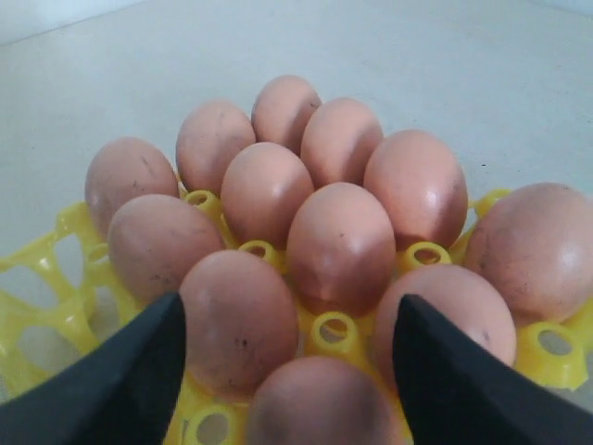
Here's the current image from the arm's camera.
Q: How far is the surface at (104, 278) from where the picture was taken?
A: Approximately 191 millimeters
Q: Quick one: the surface at (574, 317) nearer the lens than the surface at (444, 112)?
A: Yes
Q: What's the distance from my viewpoint to the surface at (286, 389)?
A: Approximately 113 millimeters
Q: Distance of the surface at (589, 139) from the lens?
A: Approximately 284 millimeters
Q: Tell me the distance from the viewpoint to the surface at (350, 244).
A: Approximately 158 millimeters
Q: Depth of the surface at (525, 45) from the viewer?
A: Approximately 389 millimeters
